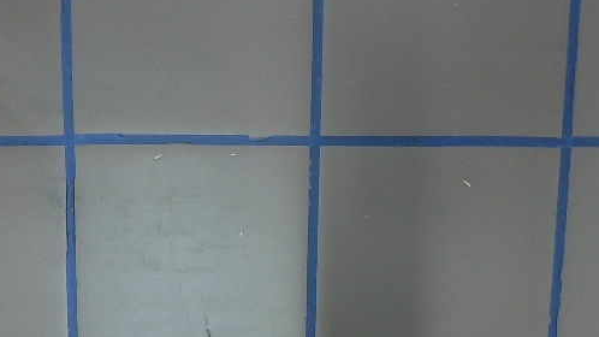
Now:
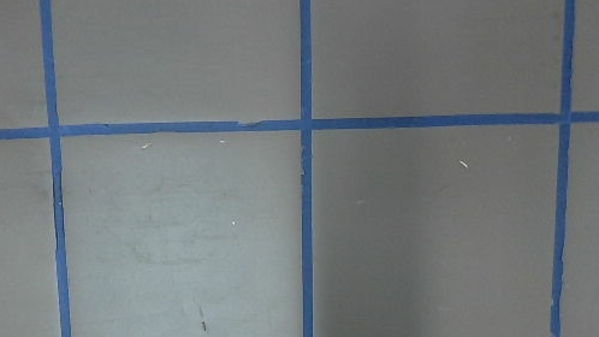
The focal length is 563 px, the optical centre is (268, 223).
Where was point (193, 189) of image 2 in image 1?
[202, 200]
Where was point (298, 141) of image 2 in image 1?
[307, 156]
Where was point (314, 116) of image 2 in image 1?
[323, 132]
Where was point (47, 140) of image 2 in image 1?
[62, 148]
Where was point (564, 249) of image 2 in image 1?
[563, 269]
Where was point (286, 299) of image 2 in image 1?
[290, 309]
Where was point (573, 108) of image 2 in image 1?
[574, 133]
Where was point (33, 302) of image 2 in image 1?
[41, 306]
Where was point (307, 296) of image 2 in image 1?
[310, 308]
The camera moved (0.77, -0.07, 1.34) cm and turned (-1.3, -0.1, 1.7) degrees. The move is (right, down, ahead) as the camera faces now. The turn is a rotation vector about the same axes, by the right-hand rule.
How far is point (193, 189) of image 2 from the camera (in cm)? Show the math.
In image 1: (202, 200)
Lens distortion: small
Corrected for the turn = (202, 200) rotated by (1.3, 0.1, -1.7) degrees = (202, 189)
Disparity in x = 202 - 193 = 9 px, too small to triangulate
Estimated depth ~ 53.5 cm
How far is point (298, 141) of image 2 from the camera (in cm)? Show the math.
In image 1: (307, 156)
Lens distortion: small
Corrected for the turn = (307, 156) rotated by (1.3, 0.1, -1.7) degrees = (306, 142)
Disparity in x = 306 - 298 = 8 px, too small to triangulate
Estimated depth ~ 52.7 cm
